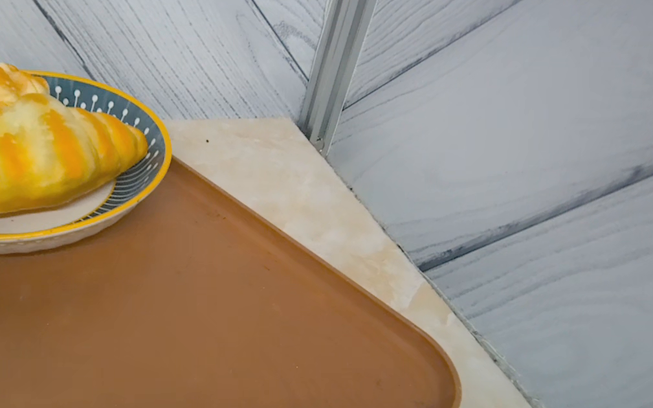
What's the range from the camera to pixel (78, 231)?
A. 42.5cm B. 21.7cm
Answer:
B
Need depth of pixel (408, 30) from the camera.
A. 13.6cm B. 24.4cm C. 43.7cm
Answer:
C
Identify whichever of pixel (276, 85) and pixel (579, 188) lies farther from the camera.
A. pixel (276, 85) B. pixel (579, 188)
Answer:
A
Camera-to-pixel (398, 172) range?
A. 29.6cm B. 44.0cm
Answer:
B
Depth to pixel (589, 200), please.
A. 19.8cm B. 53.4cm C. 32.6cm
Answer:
C
